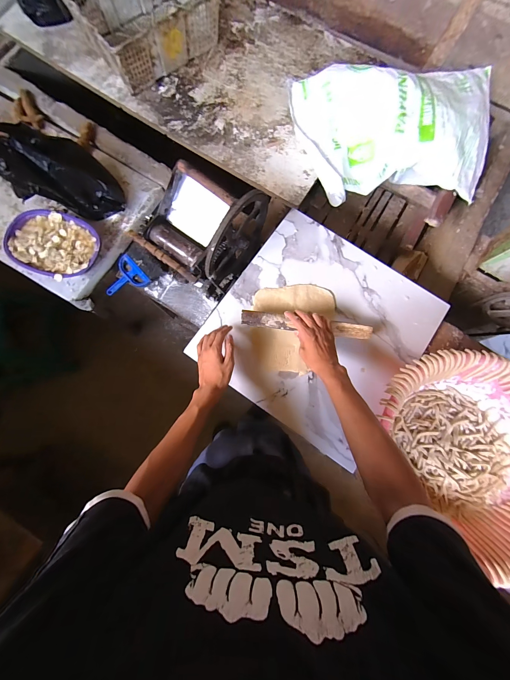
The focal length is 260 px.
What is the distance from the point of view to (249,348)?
655 mm

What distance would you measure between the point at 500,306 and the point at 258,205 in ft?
2.94

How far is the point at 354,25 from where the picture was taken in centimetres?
108.7

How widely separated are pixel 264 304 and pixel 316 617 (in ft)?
1.83

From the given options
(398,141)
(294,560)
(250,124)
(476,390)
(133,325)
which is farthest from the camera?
(133,325)

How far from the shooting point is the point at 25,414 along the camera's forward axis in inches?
52.69

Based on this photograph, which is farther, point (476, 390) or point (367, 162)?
point (367, 162)

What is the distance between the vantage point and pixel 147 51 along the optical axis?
934 mm

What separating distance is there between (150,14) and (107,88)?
396mm

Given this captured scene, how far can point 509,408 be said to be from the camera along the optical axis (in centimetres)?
60.6

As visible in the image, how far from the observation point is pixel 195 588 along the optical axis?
0.24 metres

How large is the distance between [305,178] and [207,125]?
1.434ft

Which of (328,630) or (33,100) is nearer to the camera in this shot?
(328,630)

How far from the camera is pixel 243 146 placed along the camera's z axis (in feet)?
3.31

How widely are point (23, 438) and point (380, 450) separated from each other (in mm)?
1664

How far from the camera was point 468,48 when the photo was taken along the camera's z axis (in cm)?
101.3

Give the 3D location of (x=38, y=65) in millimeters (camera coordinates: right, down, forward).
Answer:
(-868, -1101, 1052)

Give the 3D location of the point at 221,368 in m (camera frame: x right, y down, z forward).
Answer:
(-0.070, 0.059, 0.542)

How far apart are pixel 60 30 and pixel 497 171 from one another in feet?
5.95

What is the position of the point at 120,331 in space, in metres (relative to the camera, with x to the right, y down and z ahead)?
(-0.730, -0.044, 1.423)

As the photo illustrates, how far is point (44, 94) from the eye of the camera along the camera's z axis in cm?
105.1

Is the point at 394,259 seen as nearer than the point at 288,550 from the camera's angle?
No

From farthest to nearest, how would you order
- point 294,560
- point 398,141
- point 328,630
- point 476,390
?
point 398,141 → point 476,390 → point 294,560 → point 328,630
